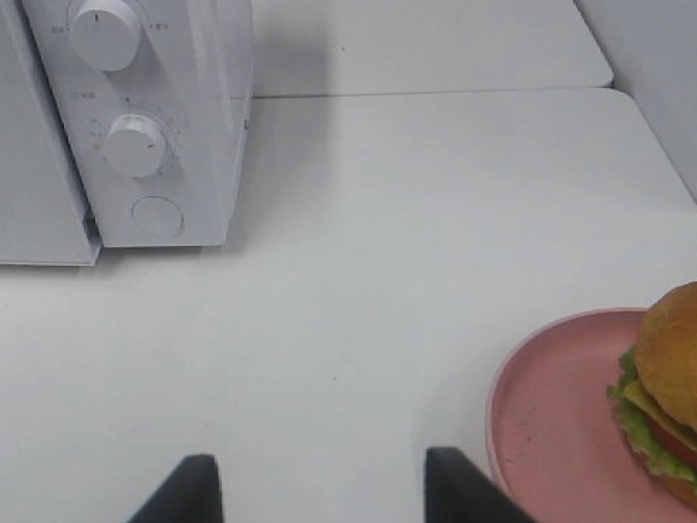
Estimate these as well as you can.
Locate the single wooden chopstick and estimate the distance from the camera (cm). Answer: This photo doesn't show any single wooden chopstick.
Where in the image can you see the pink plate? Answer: (539, 428)
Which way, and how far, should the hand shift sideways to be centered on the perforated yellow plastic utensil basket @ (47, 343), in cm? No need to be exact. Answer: This photo doesn't show any perforated yellow plastic utensil basket.
